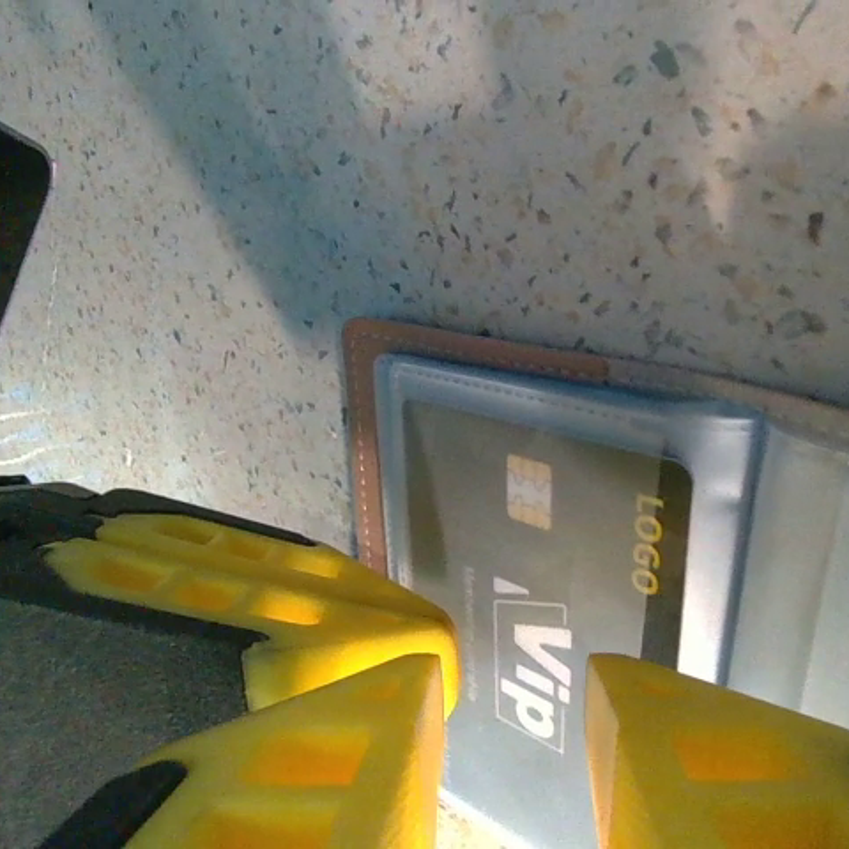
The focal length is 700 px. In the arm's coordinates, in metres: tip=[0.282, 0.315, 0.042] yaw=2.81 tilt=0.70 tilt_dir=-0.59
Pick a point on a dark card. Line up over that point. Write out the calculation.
Dark card: pixel (589, 549)
Where the gripper would land: (585, 630)
Error right in the image: about 0.001 m
Error up in the image: about 0.014 m
Image right, in the arm's axes = (cos(yaw), sin(yaw)) = (cos(2.81), sin(2.81)) = (-0.946, 0.326)
Image up, in the arm's axes = (-sin(yaw), cos(yaw)) = (-0.326, -0.946)
Move = error right * image right + error up * image up = 0.001 * (-0.946, 0.326) + 0.014 * (-0.326, -0.946) = (-0.006, -0.013) m
New position = tip + move = (0.282, 0.315) + (-0.006, -0.013) = (0.276, 0.302) m
Distance to move = sqrt((-0.006)^2 + (-0.013)^2) = 0.014 m
Lined up before moving (within 0.02 m)? 0.014 < 0.02, so yes
